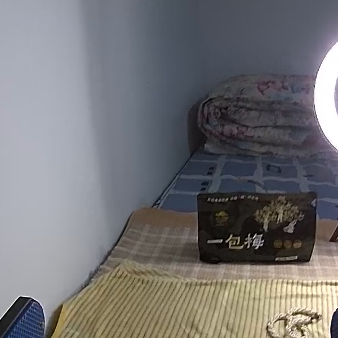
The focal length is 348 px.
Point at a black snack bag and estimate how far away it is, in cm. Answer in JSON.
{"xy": [256, 229], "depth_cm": 66.8}
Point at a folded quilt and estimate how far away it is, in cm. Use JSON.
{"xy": [256, 114], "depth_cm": 135.2}
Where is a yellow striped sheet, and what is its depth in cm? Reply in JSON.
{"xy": [127, 328], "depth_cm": 51.7}
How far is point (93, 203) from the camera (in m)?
0.673
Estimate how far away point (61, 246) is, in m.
0.563
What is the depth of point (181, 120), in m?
1.302
